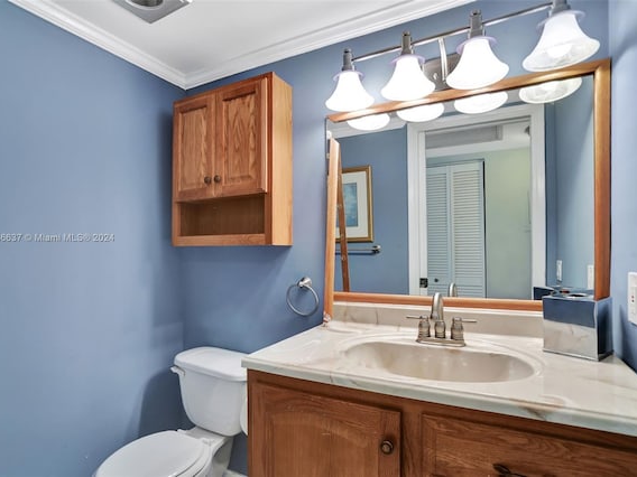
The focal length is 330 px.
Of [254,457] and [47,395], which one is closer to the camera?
[254,457]

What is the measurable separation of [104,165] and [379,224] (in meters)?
1.39

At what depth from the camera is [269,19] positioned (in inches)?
61.0

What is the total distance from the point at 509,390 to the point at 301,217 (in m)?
1.18

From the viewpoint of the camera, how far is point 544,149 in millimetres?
1192

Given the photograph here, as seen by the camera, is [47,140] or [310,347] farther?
[47,140]

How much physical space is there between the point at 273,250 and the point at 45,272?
39.0 inches

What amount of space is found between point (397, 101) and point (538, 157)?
0.59 m

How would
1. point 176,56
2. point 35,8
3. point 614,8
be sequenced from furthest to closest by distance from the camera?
point 176,56, point 35,8, point 614,8

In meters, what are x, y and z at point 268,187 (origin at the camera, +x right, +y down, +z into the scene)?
(-0.23, -0.24, 1.58)

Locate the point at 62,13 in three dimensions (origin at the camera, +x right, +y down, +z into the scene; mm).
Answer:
(-1121, -986, 1501)

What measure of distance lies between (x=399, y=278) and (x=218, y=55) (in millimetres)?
1552

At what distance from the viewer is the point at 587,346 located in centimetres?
95

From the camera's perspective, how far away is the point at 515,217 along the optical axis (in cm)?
123

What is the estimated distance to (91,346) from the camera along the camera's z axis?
5.35 feet

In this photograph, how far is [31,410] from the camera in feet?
4.64

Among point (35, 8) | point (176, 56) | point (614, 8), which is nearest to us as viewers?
point (614, 8)

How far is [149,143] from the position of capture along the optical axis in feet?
6.30

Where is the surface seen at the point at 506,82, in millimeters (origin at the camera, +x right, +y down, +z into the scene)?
(706, -587, 1227)

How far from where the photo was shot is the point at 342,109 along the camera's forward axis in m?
1.45

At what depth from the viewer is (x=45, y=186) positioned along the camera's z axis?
1.49 m

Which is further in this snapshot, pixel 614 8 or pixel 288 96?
pixel 288 96

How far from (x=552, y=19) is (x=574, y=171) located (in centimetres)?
50
